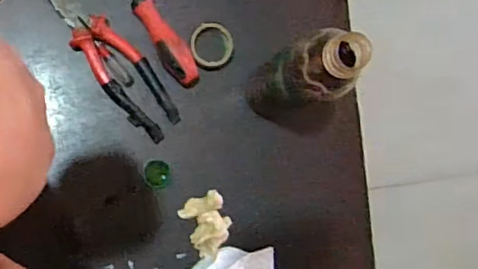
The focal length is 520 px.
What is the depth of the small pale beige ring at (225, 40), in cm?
57.1
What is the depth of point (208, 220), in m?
0.570
